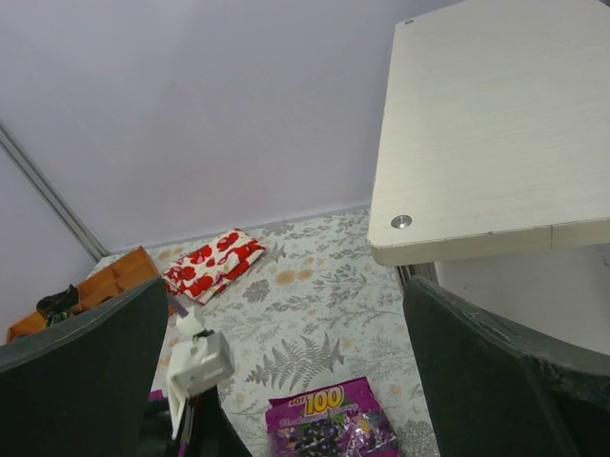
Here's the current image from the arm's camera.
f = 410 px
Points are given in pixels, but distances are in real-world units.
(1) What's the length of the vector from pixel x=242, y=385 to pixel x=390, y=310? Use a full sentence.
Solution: A straight line from pixel x=242, y=385 to pixel x=390, y=310 would be 25.4 centimeters long.
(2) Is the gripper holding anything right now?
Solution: No, its dark fingers are spread apart and don't appear to be gripping anything.
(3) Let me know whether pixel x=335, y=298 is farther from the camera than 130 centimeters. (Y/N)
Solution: N
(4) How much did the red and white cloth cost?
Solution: Can't tell from the photo
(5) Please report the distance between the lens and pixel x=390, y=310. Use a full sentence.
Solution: The depth of pixel x=390, y=310 is 64.4 centimeters.
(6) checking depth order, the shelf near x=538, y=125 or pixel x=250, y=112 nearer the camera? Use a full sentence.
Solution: In this photo, of the shelf near x=538, y=125 and pixel x=250, y=112, the one closer to the camera is the shelf near x=538, y=125.
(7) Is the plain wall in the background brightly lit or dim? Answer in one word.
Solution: Dim
